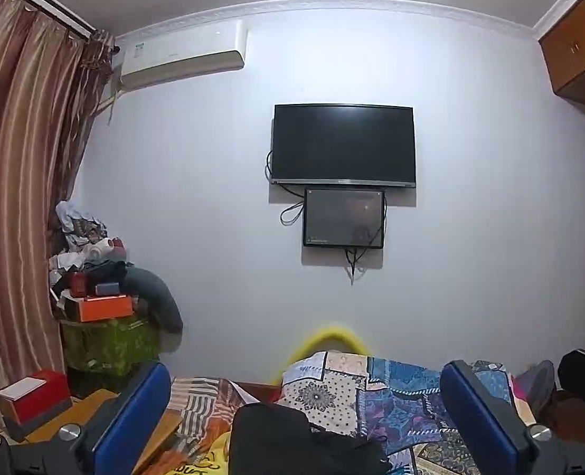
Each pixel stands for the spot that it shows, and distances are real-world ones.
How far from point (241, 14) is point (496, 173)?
5.853 feet

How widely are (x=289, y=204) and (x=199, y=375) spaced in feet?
3.567

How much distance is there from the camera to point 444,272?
5.007 feet

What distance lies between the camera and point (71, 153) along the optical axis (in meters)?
1.621

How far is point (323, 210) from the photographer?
1542 mm

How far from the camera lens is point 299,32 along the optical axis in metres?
1.645

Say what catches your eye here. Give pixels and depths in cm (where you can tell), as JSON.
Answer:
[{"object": "red box", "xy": [35, 396]}, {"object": "cluttered green stand", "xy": [109, 343], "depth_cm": 127.6}, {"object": "black garment", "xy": [299, 459], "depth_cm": 46.5}]

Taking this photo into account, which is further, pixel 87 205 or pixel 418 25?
pixel 87 205

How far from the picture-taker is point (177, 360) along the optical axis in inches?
67.26

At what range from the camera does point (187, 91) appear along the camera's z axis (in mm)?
1741

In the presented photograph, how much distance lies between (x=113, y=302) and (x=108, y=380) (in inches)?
16.29

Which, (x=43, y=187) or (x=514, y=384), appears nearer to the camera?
(x=514, y=384)

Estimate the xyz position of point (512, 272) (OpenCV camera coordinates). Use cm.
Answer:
(119.8, 16.2, 146.9)

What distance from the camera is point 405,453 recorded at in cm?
49.6

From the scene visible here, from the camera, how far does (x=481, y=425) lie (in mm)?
67

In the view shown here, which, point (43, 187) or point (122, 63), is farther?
point (122, 63)

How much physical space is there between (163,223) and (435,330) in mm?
1594

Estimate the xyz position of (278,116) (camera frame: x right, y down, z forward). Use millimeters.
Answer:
(-75, -628, 1594)
